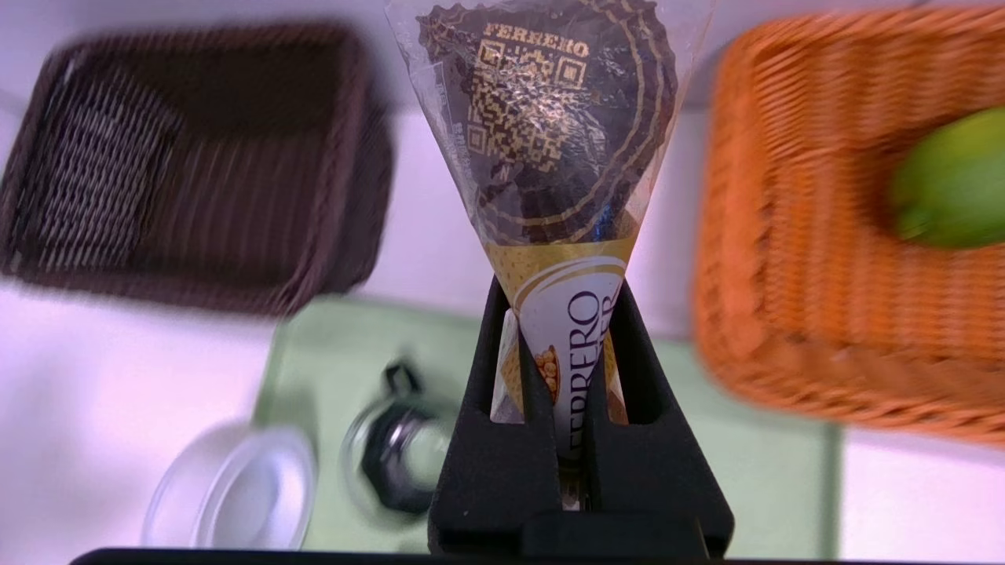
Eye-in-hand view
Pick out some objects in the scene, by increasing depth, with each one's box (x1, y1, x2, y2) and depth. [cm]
1. green placemat: [255, 298, 839, 559]; 28.8 cm
2. orange wicker basket: [696, 8, 1005, 447]; 29.5 cm
3. white bowl: [141, 424, 316, 550]; 31.3 cm
4. dark brown wicker basket: [0, 24, 393, 315]; 45.1 cm

